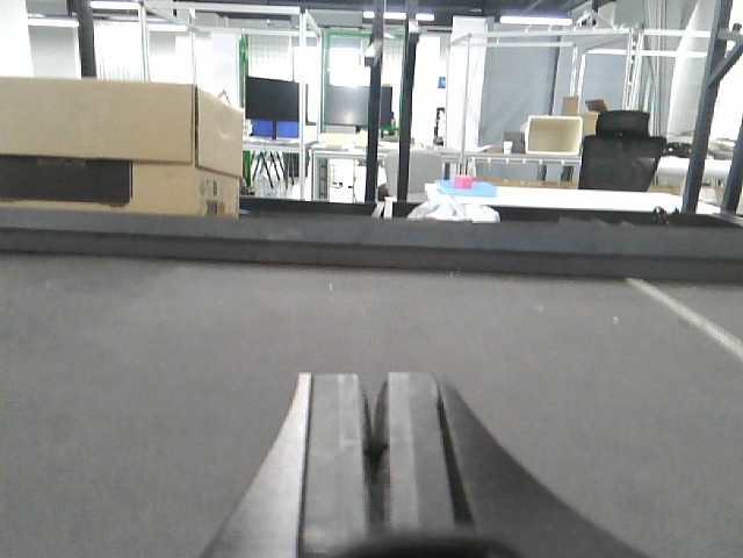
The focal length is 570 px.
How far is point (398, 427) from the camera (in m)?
0.094
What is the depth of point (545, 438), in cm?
46.0
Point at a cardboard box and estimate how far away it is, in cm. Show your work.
Position in the image: (164, 142)
Endpoints: (117, 210), (123, 82)
Size in the image = √((123 − 117)² + (210 − 82)²) = 128 px
Real size ≈ 20.9 cm
Distance = focal length × real size / size in the image = 570 × 20.9 / 128 = 93.1 cm
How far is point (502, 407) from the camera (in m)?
0.511
